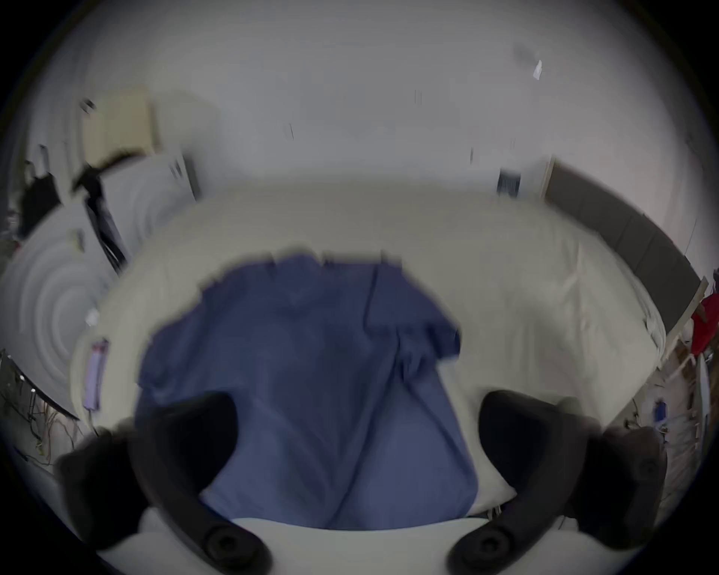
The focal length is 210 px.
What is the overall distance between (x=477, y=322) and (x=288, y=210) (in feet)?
2.110

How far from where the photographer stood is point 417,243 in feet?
1.678

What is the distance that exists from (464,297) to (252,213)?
70.5cm

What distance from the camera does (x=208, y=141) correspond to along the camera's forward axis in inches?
33.61

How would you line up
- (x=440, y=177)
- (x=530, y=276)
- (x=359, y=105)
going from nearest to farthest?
(x=530, y=276), (x=359, y=105), (x=440, y=177)

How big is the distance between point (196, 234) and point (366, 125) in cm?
95.3

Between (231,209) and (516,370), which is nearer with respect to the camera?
(516,370)

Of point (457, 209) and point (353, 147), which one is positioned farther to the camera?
point (353, 147)

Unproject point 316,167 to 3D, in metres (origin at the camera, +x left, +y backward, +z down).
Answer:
(0.240, -1.053, -0.678)

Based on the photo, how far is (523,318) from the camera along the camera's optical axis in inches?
13.57

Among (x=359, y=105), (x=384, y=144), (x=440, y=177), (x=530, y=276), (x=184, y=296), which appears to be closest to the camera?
(x=184, y=296)

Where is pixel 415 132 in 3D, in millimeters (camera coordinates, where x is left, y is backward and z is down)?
(-301, -922, -841)

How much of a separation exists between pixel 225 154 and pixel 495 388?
153.5cm

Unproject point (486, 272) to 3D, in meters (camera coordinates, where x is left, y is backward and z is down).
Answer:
(-0.296, -0.440, -0.036)

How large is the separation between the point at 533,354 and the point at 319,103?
50.97 inches

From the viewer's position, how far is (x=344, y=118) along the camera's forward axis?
2.867ft

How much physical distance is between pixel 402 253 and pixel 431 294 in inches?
5.38

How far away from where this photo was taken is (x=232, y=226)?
0.593 metres

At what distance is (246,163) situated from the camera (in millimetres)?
993

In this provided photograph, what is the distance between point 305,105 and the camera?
0.807 meters

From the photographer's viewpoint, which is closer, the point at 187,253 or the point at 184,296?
the point at 184,296

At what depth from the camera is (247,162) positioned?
0.990m

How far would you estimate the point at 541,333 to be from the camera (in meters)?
0.317
